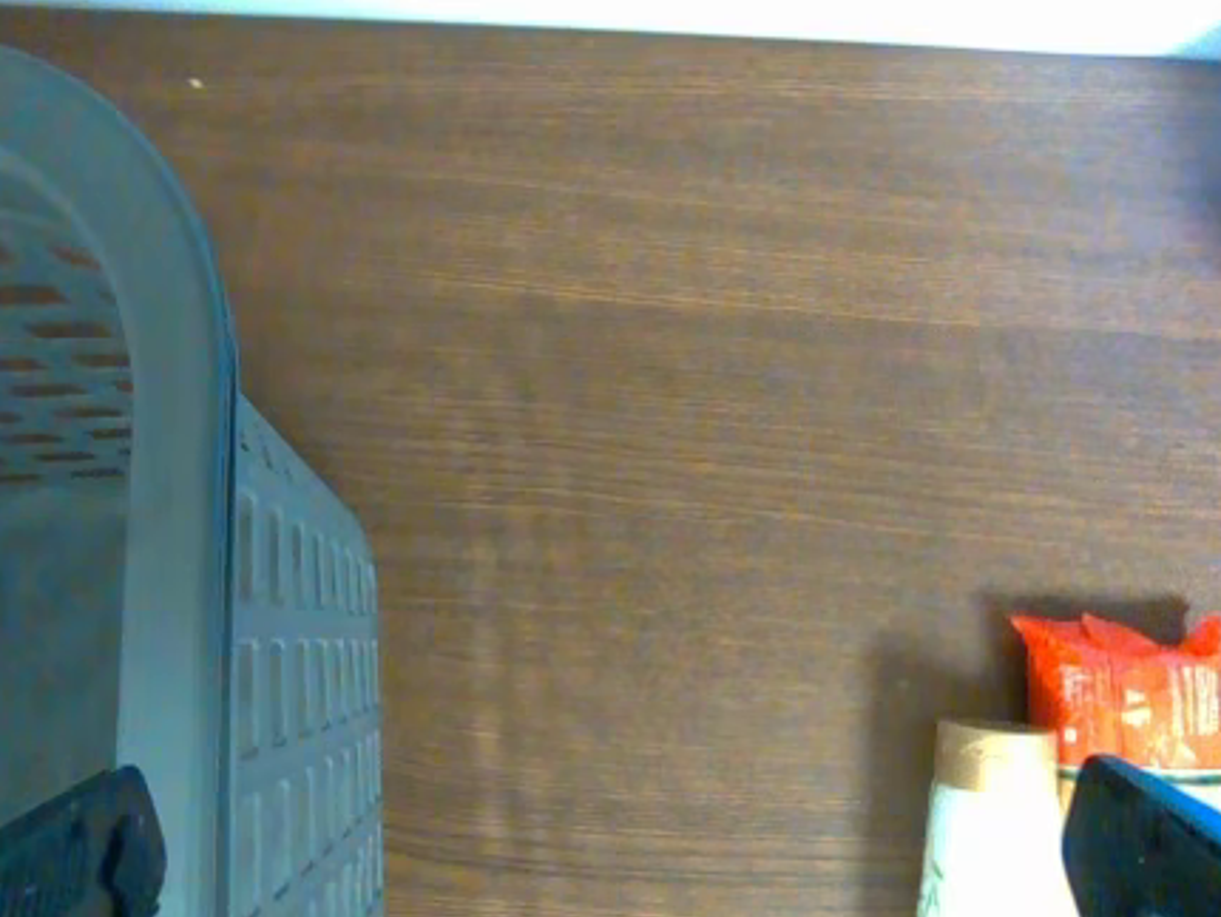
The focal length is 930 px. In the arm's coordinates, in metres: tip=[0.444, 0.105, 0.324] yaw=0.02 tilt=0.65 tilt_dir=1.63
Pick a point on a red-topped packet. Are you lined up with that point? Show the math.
Red-topped packet: pixel (1123, 694)
Going straight down, the gripper lands at: (634, 702)
Gap right in the picture ≈ 0.204 m
Gap up in the picture ≈ 0.007 m
Picture right, in the arm's axes = (cos(yaw), sin(yaw)) = (cos(0.02), sin(0.02)) = (1.000, 0.020)
Picture up, in the arm's axes = (-sin(yaw), cos(yaw)) = (-0.020, 1.000)
Move = gap right · picture right + gap up · picture up = 0.204 · (1.000, 0.020) + 0.007 · (-0.020, 1.000) = (0.204, 0.011) m
Goal = tip + move = (0.444, 0.105) + (0.204, 0.011) = (0.648, 0.116) m
Length of the move = √(0.204² + 0.011²) = 0.204 m
Lined up (within 0.02 m)? 0.204 ≥ 0.02, so no
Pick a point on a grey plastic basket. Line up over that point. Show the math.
Grey plastic basket: pixel (44, 572)
Going straight down, the gripper lands at: (634, 702)
Gap right in the picture ≈ -0.278 m
Gap up in the picture ≈ 0.056 m
Picture right, in the arm's axes = (cos(yaw), sin(yaw)) = (cos(0.02), sin(0.02)) = (1.000, 0.020)
Picture up, in the arm's axes = (-sin(yaw), cos(yaw)) = (-0.020, 1.000)
Move = gap right · picture right + gap up · picture up = -0.278 · (1.000, 0.020) + 0.056 · (-0.020, 1.000) = (-0.279, 0.050) m
Goal = tip + move = (0.444, 0.105) + (-0.279, 0.050) = (0.165, 0.155) m
Length of the move = √((-0.279)² + 0.050²) = 0.283 m
Lined up before the move (within 0.02 m)? 0.283 ≥ 0.02, so no
